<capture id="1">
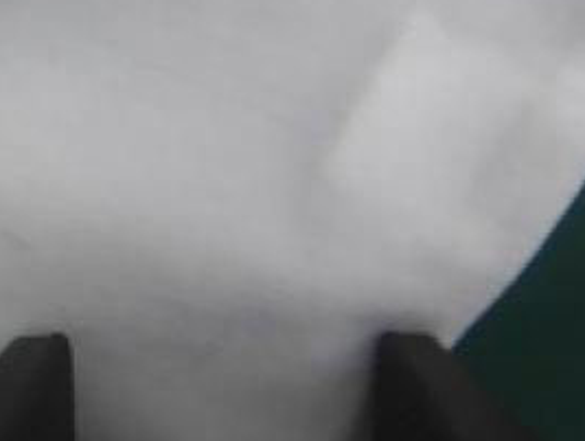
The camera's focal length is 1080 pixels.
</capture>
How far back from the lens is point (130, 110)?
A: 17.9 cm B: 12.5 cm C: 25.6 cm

B

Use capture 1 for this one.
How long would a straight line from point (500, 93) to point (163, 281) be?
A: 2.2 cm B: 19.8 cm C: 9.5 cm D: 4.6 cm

D

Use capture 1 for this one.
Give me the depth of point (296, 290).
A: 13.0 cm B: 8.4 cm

A

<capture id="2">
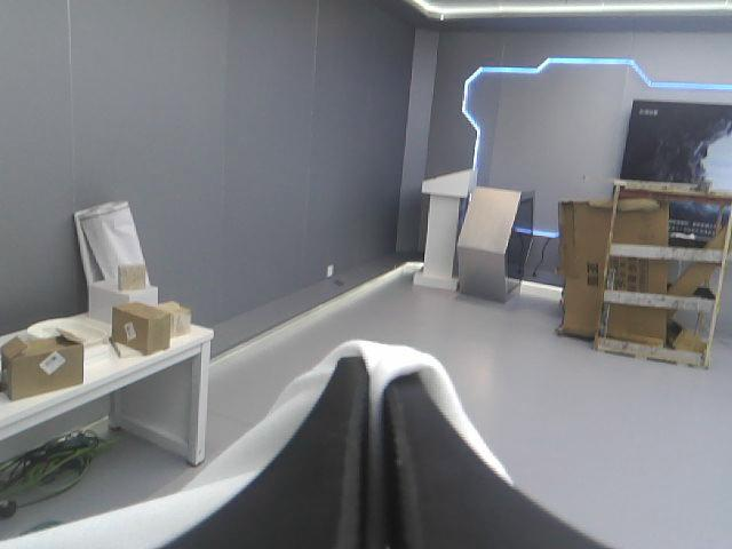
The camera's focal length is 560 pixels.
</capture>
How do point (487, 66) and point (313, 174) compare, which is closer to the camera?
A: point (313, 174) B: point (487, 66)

A

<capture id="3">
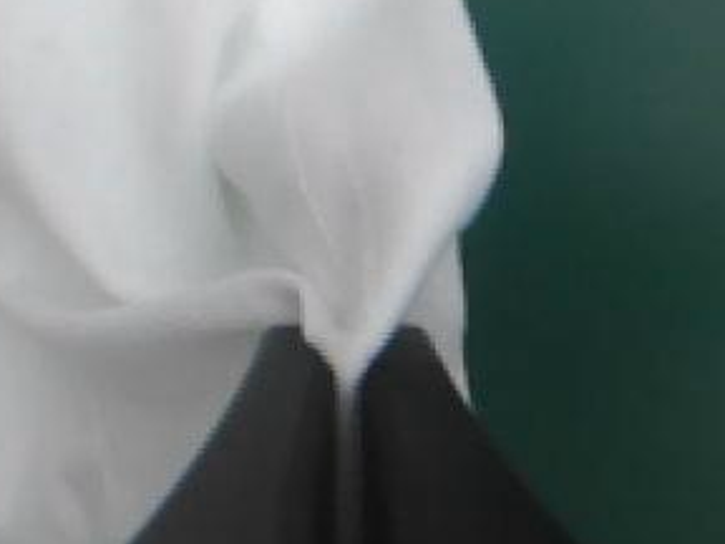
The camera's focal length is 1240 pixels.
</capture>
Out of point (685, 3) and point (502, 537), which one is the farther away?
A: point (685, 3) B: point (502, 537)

A

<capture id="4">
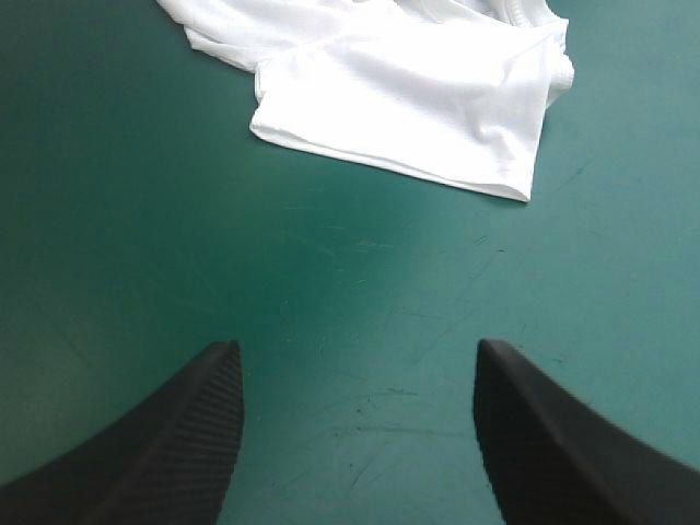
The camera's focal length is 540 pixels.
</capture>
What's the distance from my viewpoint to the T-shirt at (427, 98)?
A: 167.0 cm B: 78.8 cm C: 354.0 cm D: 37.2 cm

D

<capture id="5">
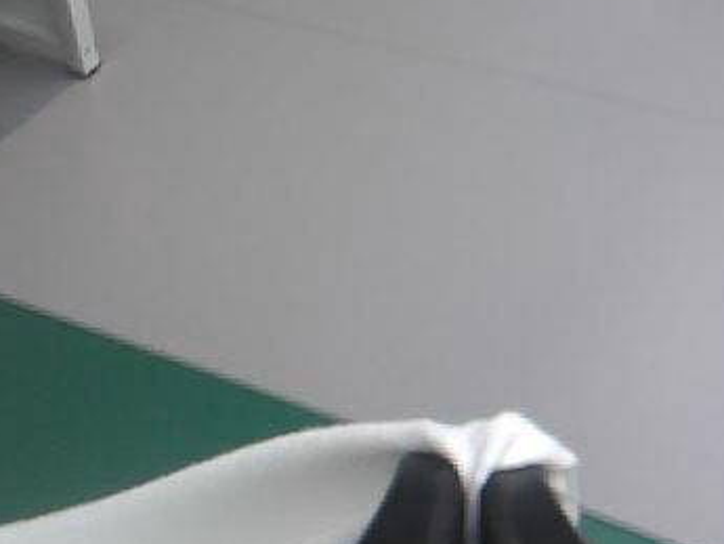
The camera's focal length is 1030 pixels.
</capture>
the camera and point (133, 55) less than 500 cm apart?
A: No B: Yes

B

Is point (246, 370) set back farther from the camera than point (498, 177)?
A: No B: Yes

A

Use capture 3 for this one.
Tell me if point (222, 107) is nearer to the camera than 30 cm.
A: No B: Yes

B

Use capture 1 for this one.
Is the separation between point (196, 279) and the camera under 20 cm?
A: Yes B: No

A

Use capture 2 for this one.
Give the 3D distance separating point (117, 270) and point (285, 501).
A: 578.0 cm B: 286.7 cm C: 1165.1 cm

B

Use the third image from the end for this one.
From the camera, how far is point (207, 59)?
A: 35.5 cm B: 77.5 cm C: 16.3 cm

C

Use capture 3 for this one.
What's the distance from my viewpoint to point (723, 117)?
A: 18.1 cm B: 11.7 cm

A

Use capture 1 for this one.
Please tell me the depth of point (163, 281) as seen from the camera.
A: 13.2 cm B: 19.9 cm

A

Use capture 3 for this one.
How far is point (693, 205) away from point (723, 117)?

1.4 cm

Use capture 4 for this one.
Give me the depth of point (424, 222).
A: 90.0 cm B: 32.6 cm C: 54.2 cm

B

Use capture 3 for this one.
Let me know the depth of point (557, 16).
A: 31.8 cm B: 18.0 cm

B

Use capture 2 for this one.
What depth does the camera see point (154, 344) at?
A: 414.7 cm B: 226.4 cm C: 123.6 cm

B

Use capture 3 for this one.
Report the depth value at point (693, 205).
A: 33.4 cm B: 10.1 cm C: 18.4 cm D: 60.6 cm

C

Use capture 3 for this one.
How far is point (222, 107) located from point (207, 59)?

0.8 cm

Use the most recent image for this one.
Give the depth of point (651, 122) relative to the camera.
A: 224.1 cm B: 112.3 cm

A

